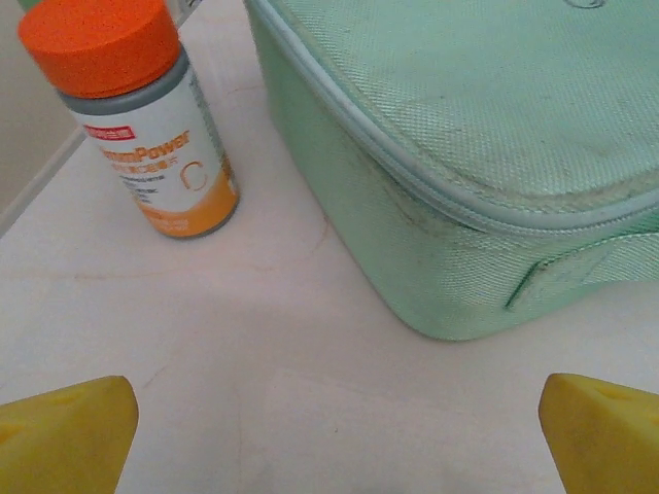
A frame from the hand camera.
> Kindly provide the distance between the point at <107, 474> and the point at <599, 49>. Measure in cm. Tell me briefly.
A string stretched from the point at <107, 474> to the point at <599, 49> would measure 19.6 cm.
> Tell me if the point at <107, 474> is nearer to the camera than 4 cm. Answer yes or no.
no
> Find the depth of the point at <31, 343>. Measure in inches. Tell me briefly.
The estimated depth of the point at <31, 343> from the camera is 7.7 in.
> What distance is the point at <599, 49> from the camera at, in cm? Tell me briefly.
The distance between the lens and the point at <599, 49> is 14.4 cm.
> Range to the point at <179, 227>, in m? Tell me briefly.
Relative to the camera, the point at <179, 227> sits at a depth of 0.214 m.
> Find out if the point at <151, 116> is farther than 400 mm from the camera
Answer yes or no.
no
